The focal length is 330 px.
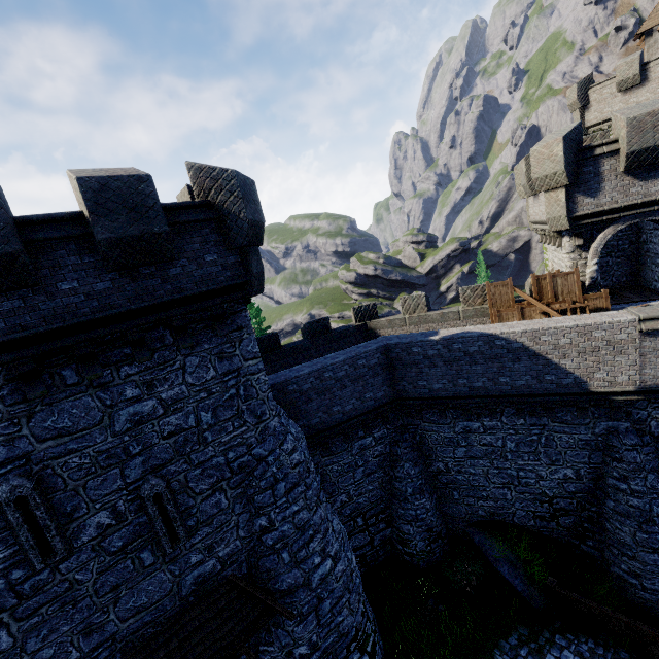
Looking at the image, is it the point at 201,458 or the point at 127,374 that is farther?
the point at 201,458

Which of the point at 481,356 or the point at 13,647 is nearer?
the point at 13,647

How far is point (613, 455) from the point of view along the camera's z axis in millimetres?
12188

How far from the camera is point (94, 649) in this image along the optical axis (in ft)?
25.0

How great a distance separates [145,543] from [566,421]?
14536 millimetres

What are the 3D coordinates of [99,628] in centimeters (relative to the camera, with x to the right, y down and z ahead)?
(-535, 696, 766)

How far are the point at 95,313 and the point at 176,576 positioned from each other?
7079 mm

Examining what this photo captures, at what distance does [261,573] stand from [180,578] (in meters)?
2.38

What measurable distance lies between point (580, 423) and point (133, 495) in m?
15.0

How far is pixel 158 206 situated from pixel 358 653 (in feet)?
49.5

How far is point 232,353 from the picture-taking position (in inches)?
365

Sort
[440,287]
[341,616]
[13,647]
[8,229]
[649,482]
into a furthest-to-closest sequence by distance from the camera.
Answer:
[440,287] > [649,482] > [341,616] > [13,647] > [8,229]

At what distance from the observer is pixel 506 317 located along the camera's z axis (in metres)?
15.0

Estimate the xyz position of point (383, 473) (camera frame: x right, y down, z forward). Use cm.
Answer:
(251, 668, 1531)

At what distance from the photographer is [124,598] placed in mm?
7941

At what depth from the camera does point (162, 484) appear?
8.23m

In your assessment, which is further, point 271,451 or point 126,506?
point 271,451

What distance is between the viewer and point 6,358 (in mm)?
6211

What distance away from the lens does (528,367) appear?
1216 cm

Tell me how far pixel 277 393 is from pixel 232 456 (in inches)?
130

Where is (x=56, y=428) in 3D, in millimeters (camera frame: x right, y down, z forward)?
(-5830, 2119, 7027)

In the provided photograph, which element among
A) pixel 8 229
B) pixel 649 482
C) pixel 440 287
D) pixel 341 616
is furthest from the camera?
pixel 440 287

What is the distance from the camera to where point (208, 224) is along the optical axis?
8258mm
